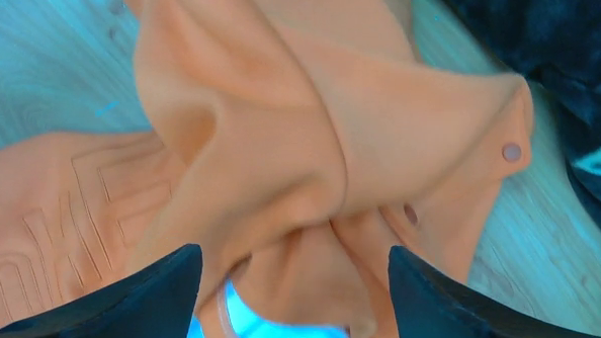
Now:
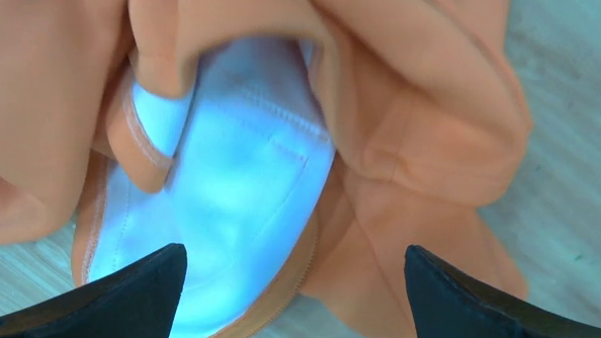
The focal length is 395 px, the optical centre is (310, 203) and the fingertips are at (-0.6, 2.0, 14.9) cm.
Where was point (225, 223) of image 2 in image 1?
out of view
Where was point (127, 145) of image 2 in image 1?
[212, 320]
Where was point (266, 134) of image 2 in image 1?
out of view
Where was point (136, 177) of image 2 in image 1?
out of view
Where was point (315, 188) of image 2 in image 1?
out of view
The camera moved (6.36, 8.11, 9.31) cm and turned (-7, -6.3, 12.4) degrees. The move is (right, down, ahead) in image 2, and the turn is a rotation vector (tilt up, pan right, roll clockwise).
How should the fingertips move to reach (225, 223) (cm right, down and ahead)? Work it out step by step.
In image 1: out of view, so can't triangulate
Depth by eye ~ 19.1 cm
Right of the camera = (x - centre x) * depth / focal length = (225 - 310) * 19.1 / 395 = -4.1 cm
Down from the camera = (y - centre y) * depth / focal length = (223 - 203) * 19.1 / 395 = 1.0 cm
Offset = (right, down, depth) - fingertips = (-4.1, 1.0, 19.1) - (-0.6, 2.0, 14.9) = (-3.5, -1.0, 4.2) cm
Between the fingers? no
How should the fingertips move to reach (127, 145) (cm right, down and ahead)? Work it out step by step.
In image 1: (212, 320)
Lens distortion: small
With the camera's turn undone = (212, 320) rotated by (7, 6.3, -12.4) degrees = (280, 281)
Parallax in x = 280 - 127 = 153 px
Pixels from centre = 280 - 310 = -30 px
Depth = (focal length * move right - pixels from centre * move ahead) / parallax = (395 * 6.36 - (-30) * 9.31) / 153 = (2512.2 - (-279.3)) / 153 = 2791.5 / 153 = 18.2 cm
Right of the camera = (x - centre x) * depth / focal length = (127 - 310) * 18.2 / 395 = -8.4 cm
Down from the camera = (y - centre y) * depth / focal length = (145 - 203) * 18.2 / 395 = -2.7 cm
Offset = (right, down, depth) - fingertips = (-8.4, -2.7, 18.2) - (-0.6, 2.0, 14.9) = (-7.8, -4.7, 3.3) cm
Between the fingers? no
